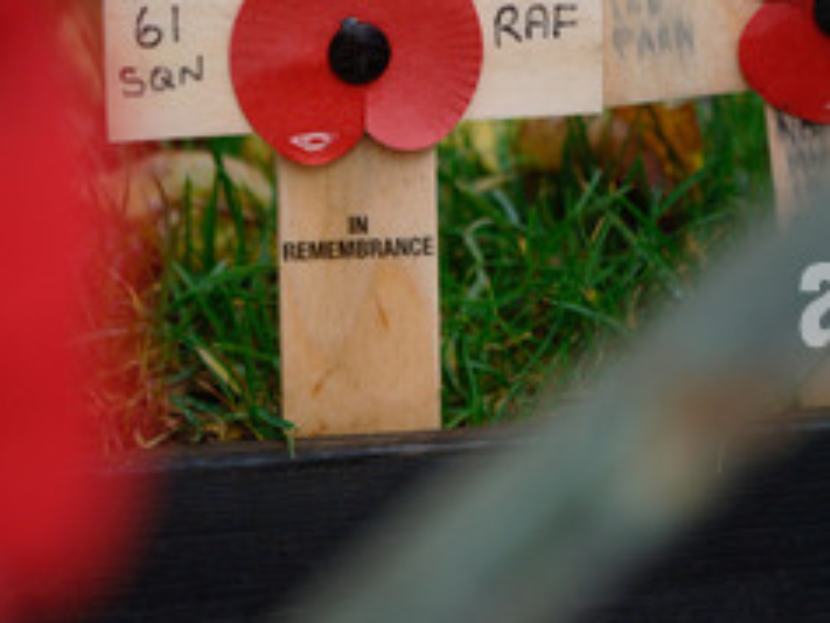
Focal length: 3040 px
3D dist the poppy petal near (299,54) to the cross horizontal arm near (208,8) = 0.018 metres
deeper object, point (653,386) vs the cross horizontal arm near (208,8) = The cross horizontal arm near (208,8)
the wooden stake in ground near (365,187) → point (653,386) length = 0.232 metres
